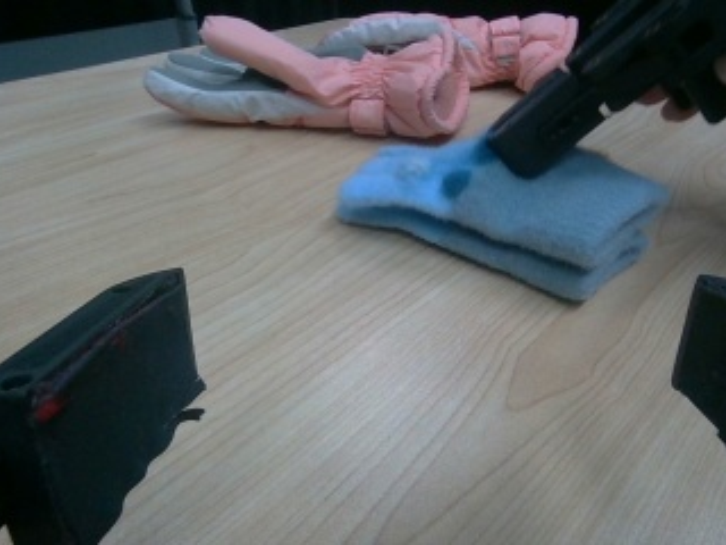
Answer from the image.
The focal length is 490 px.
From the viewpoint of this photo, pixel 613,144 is 0.312 m away.
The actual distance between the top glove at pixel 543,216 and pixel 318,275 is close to 0.093 m.
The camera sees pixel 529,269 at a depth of 0.194 m.
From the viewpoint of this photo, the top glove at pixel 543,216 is 0.187 m away.
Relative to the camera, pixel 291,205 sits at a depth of 0.253 m.
